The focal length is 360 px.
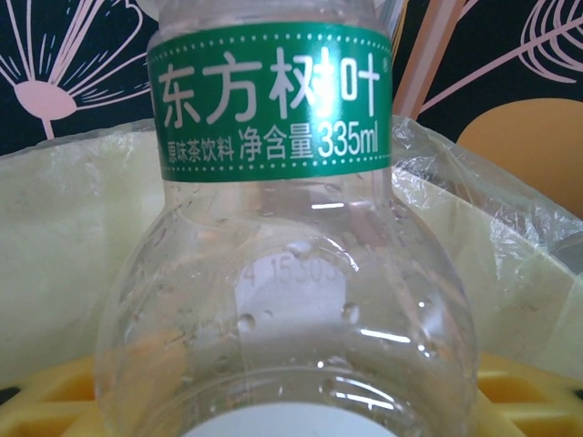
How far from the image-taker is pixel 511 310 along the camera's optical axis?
16.4 cm

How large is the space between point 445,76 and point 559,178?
0.588 ft

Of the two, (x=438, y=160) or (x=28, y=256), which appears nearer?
(x=28, y=256)

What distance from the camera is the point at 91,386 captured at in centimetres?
7.1

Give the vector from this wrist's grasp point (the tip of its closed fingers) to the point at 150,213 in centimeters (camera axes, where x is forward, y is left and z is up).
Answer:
(9.9, 7.6, 3.8)

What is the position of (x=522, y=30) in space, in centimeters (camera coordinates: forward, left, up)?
(38.3, -25.0, 20.5)

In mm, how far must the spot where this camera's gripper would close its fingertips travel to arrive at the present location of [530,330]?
122

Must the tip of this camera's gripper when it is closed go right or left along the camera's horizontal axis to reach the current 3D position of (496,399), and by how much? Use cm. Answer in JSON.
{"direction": "right", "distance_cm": 4.0}

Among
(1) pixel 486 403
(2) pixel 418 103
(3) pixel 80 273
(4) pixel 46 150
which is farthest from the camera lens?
(2) pixel 418 103

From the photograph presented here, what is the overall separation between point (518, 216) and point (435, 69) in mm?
358

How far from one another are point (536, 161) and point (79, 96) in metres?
0.48

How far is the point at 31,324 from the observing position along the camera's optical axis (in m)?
0.16

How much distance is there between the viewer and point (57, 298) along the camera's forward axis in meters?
0.17

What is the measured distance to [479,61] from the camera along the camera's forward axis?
1.382ft

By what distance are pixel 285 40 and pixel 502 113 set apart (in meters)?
0.44

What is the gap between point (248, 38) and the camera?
2.76 inches

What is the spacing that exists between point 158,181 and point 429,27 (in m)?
0.42

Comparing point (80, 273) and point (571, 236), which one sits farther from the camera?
point (80, 273)

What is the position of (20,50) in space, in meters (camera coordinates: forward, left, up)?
(0.259, 0.195, 0.123)

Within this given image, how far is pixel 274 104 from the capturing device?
0.07m

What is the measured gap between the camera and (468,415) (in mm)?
62

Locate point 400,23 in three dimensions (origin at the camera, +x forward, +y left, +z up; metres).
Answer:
(0.469, -0.145, 0.259)

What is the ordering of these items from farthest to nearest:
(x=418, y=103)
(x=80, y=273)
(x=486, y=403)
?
(x=418, y=103), (x=80, y=273), (x=486, y=403)

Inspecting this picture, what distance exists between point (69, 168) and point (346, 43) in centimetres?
13.4

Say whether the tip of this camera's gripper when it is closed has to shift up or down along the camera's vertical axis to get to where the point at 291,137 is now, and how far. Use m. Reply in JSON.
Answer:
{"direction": "up", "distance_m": 0.051}

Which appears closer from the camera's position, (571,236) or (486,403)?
(486,403)

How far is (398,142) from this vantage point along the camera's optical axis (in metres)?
0.19
